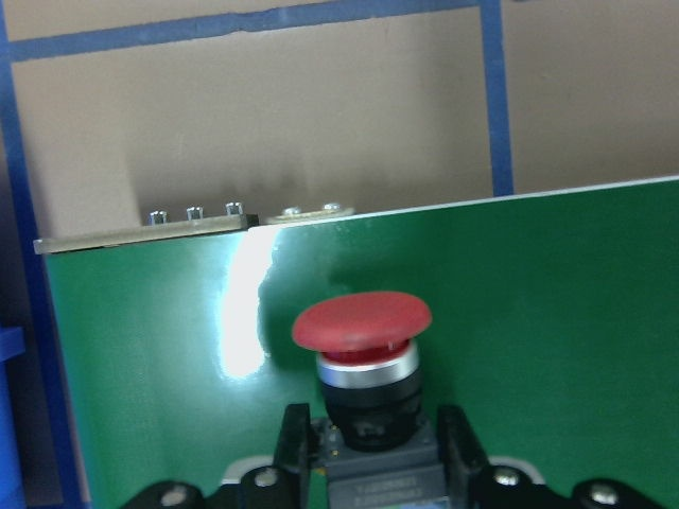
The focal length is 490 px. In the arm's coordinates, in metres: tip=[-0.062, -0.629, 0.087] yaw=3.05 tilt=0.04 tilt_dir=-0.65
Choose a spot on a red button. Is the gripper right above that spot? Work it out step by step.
Red button: at (354, 322)
Going straight down, the gripper lands at: (380, 432)
Gap right in the image ≈ -0.008 m
Gap up in the image ≈ 0.040 m
Image right, in the arm's axes = (cos(yaw), sin(yaw)) = (cos(3.05), sin(3.05)) = (-0.996, 0.091)
Image up, in the arm's axes = (-sin(yaw), cos(yaw)) = (-0.091, -0.996)
Move = gap right · image right + gap up · image up = -0.008 · (-0.996, 0.091) + 0.040 · (-0.091, -0.996) = (0.004, -0.041) m
Target = tip + move = (-0.062, -0.629) + (0.004, -0.041) = (-0.058, -0.670) m
Length of the move = √(0.004² + (-0.041)²) = 0.041 m
Lined up (within 0.02 m)? 0.041 ≥ 0.02, so no
